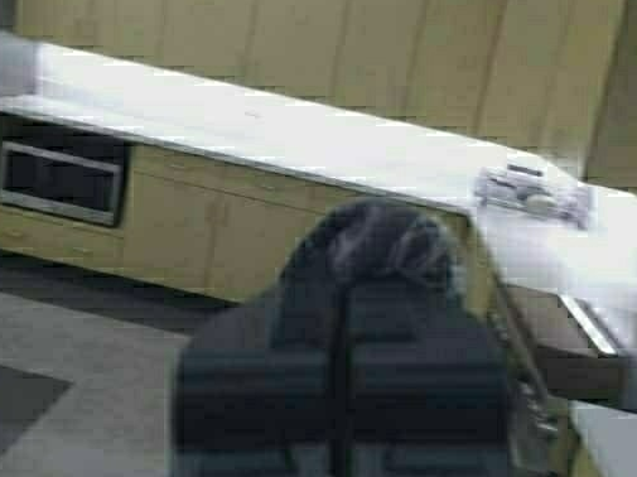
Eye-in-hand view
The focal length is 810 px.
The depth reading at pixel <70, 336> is 342 centimetres.
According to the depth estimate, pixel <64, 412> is 282 centimetres from the camera.
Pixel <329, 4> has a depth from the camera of 375 centimetres.
